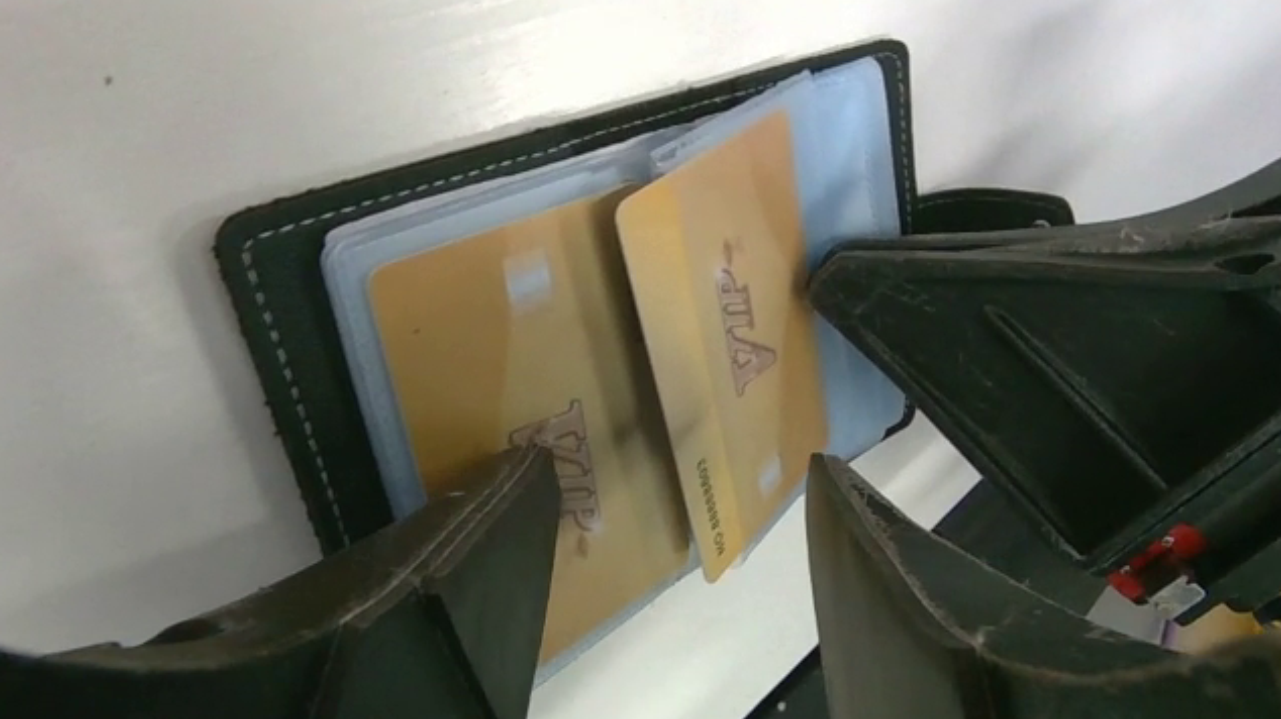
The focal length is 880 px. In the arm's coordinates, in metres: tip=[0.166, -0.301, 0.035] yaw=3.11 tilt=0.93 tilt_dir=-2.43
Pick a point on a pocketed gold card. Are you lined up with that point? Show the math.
Pocketed gold card: pixel (506, 307)
Going straight down, the gripper lands at: (599, 431)
Error right in the picture ≈ -0.018 m
Error up in the picture ≈ 0.026 m
Picture right, in the arm's axes = (cos(yaw), sin(yaw)) = (cos(3.11), sin(3.11)) = (-1.000, 0.032)
Picture up, in the arm's axes = (-sin(yaw), cos(yaw)) = (-0.032, -1.000)
Move = error right · picture right + error up · picture up = -0.018 · (-1.000, 0.032) + 0.026 · (-0.032, -1.000) = (0.017, -0.027) m
Target = tip + move = (0.166, -0.301) + (0.017, -0.027) = (0.183, -0.328) m
Length of the move = √(0.017² + (-0.027)²) = 0.032 m
Lined up (within 0.02 m)? 0.032 ≥ 0.02, so no
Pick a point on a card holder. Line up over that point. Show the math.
Card holder: pixel (267, 237)
Going straight down, the gripper lands at: (599, 431)
Error right in the picture ≈ -0.052 m
Error up in the picture ≈ 0.042 m
Picture right, in the arm's axes = (cos(yaw), sin(yaw)) = (cos(3.11), sin(3.11)) = (-1.000, 0.032)
Picture up, in the arm's axes = (-sin(yaw), cos(yaw)) = (-0.032, -1.000)
Move = error right · picture right + error up · picture up = -0.052 · (-1.000, 0.032) + 0.042 · (-0.032, -1.000) = (0.051, -0.044) m
Target = tip + move = (0.166, -0.301) + (0.051, -0.044) = (0.217, -0.345) m
Length of the move = √(0.051² + (-0.044)²) = 0.067 m
Lined up before the move (within 0.02 m)? 0.067 ≥ 0.02, so no
